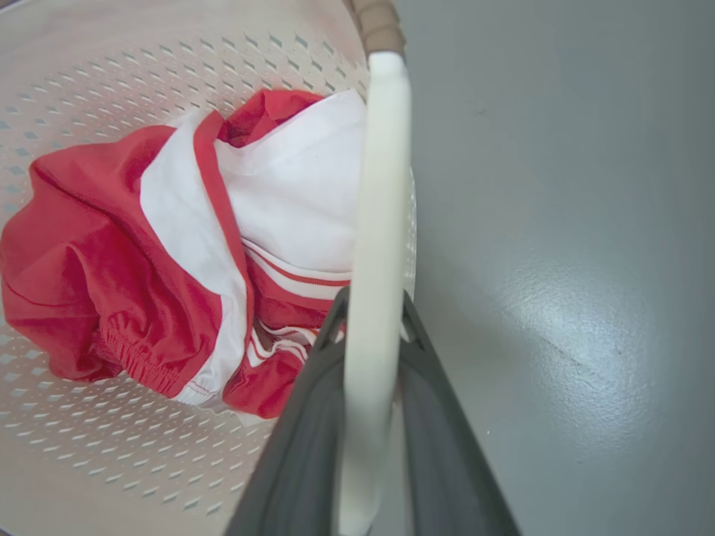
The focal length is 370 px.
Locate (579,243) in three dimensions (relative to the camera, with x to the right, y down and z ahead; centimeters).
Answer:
(14.1, -1.6, 23.0)

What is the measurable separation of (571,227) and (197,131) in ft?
0.741

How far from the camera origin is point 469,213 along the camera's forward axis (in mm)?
242

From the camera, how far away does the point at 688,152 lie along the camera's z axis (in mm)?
207

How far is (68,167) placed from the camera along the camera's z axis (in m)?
0.194

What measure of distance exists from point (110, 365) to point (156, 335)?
0.073 m

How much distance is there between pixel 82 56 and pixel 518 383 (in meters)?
0.308

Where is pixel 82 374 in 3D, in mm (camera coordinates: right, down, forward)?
(-172, 67, 224)

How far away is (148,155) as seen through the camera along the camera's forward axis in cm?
19.6

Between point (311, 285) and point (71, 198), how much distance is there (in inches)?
5.70

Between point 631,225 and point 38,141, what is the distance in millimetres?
358

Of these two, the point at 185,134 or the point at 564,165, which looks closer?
the point at 185,134

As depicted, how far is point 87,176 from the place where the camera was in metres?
0.190

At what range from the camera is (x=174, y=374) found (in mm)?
187

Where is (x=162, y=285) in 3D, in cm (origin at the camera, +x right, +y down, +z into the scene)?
(-10.7, 1.0, 20.1)

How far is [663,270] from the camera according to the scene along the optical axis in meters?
0.212

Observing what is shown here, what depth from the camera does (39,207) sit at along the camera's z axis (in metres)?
0.197

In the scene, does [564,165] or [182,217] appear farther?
[564,165]

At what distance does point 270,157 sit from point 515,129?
16.2cm

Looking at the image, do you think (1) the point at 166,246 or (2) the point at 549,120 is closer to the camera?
(1) the point at 166,246

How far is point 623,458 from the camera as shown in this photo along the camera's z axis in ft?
0.723
